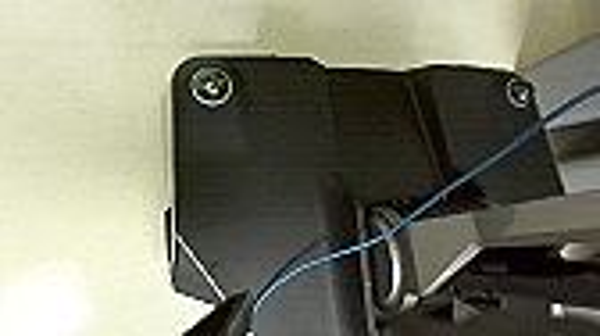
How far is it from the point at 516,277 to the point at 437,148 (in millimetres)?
302

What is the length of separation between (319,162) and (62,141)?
1.755 feet

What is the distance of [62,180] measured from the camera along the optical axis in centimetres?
63.1

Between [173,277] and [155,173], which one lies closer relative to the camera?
[173,277]

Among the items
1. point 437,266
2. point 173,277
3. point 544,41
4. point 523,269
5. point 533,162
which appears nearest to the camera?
point 523,269

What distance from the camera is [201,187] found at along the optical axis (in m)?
0.415

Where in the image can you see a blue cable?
(466, 176)

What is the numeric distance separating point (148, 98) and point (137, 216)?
0.249 m

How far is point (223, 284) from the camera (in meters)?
0.387

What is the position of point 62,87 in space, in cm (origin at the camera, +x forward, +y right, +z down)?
(65.5, -48.0, -16.2)

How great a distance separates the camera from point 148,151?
2.219 ft

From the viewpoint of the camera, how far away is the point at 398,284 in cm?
35.8

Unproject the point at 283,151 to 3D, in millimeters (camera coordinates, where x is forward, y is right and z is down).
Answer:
(447, -22, -22)

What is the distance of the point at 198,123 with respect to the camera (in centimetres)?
43.0

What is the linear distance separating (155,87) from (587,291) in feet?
2.438

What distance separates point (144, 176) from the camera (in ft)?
2.190

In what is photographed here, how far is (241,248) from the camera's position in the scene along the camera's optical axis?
40.3cm
